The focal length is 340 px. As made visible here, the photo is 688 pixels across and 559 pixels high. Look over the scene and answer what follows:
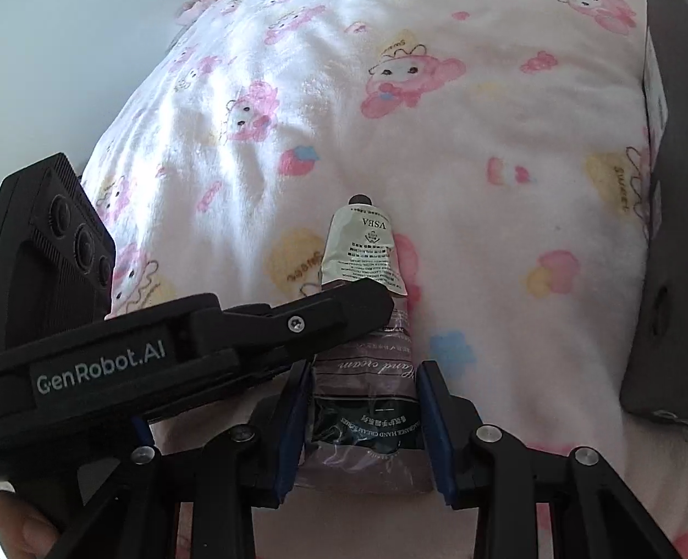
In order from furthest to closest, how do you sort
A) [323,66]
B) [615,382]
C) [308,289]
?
1. [323,66]
2. [308,289]
3. [615,382]

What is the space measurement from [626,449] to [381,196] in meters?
0.177

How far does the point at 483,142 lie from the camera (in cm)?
17.4

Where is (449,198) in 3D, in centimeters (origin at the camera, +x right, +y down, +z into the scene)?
(5.5, -4.3, 16.8)

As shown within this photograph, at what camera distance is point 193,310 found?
87 mm

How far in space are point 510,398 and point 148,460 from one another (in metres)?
0.119

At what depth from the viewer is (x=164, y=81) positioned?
0.481 meters

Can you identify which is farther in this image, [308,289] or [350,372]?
[308,289]

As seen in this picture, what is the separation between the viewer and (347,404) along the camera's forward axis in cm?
10.8

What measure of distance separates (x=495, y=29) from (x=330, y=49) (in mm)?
160

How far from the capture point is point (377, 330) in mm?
119

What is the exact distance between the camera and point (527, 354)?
117 mm

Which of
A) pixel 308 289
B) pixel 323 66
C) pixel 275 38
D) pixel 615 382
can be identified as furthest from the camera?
pixel 275 38

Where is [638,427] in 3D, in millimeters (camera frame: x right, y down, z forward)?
(114, 58, 85)

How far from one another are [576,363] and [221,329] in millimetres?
127

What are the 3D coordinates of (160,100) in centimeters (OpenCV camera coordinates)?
(-29.5, -28.4, 42.9)

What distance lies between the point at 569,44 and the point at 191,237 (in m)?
0.332

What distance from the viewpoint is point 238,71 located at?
0.342 m

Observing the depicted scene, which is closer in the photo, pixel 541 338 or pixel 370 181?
pixel 541 338

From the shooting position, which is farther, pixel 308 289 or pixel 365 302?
pixel 308 289

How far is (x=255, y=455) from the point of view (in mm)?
72

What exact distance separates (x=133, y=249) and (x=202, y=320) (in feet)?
0.782

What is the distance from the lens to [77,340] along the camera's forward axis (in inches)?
2.54
